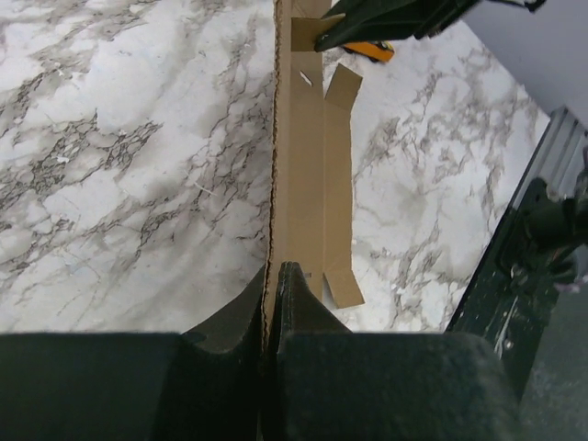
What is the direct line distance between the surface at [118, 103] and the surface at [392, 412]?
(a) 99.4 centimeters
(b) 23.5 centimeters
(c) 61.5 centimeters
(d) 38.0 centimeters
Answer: d
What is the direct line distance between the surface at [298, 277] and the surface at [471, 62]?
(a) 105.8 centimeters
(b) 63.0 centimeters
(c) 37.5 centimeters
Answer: b
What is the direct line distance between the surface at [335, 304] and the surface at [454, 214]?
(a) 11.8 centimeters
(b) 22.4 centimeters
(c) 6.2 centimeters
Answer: b
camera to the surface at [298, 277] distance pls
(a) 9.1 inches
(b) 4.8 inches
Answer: b
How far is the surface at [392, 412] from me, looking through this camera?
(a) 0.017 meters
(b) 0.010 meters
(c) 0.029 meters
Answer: c
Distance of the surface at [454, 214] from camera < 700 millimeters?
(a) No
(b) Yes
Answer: b
